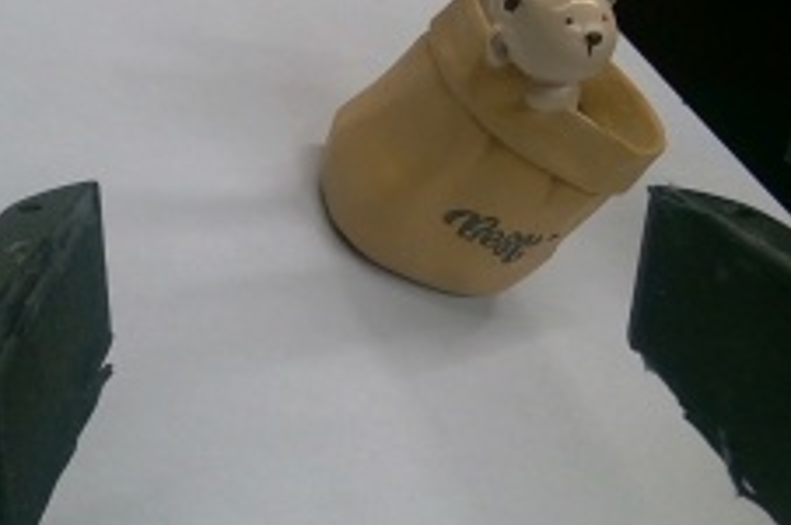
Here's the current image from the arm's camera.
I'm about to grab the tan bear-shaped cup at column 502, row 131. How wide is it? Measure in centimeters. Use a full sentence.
The tan bear-shaped cup at column 502, row 131 measures 9.5 cm across.
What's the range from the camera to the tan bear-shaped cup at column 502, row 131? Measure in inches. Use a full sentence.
The z-distance from the camera to the tan bear-shaped cup at column 502, row 131 is 8.1 in.
